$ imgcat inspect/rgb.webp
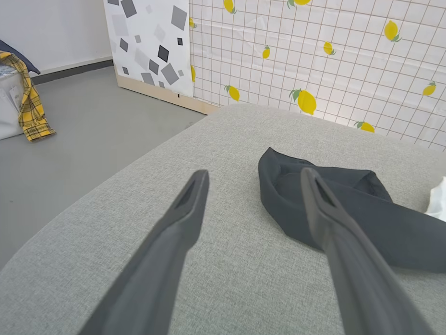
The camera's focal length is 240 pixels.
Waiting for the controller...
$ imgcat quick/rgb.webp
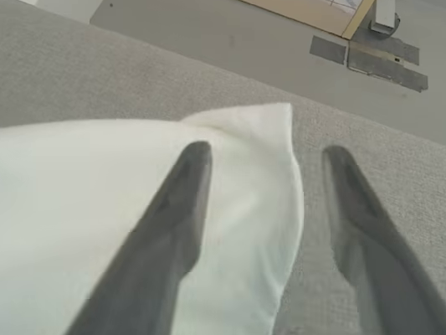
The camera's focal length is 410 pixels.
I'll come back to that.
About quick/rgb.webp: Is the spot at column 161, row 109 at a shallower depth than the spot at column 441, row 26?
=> yes
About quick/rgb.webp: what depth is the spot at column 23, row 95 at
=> approx. 25.7 cm
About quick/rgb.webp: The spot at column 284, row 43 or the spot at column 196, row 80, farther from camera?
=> the spot at column 284, row 43
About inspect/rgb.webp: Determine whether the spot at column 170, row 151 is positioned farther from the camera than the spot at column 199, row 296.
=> yes
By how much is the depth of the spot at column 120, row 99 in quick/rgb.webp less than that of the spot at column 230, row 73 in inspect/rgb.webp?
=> 72.9 cm
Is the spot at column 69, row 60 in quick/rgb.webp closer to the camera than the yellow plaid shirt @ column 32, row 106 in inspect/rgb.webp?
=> yes
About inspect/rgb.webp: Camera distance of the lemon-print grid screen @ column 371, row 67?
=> approx. 72.4 cm
